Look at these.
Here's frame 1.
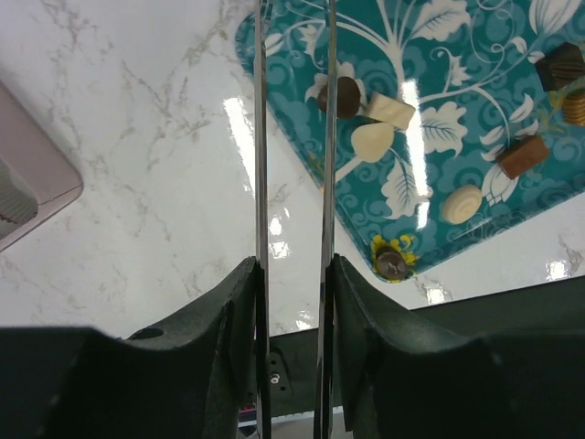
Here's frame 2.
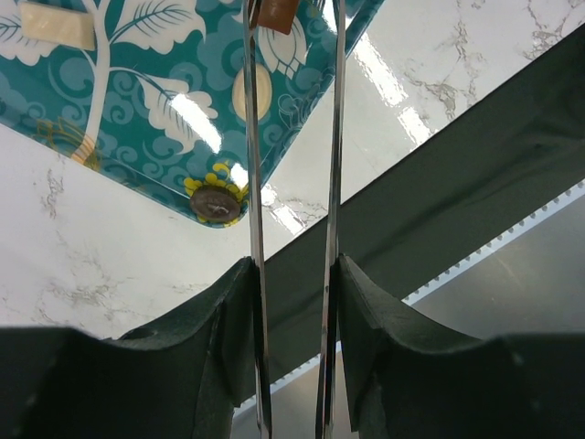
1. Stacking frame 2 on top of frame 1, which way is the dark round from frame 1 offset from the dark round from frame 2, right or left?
right
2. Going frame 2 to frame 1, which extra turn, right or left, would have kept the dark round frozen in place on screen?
right
